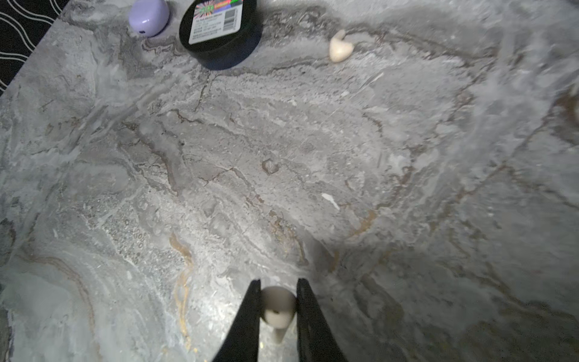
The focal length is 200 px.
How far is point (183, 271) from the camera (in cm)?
15.0
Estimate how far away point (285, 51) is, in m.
0.185
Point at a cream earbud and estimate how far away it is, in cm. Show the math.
Location: (340, 48)
Opposite edges: (332, 37), (346, 58)
Size in the image = √((346 - 332)² + (58 - 37)²) = 25 px
Physical size ≈ 2.0 cm
Distance from the camera = focal length · physical size / size in the image = 200 · 2.0 / 25 = 16.0 cm
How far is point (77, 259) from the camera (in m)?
0.179
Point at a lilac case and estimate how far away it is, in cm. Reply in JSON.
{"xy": [145, 17], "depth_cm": 23.2}
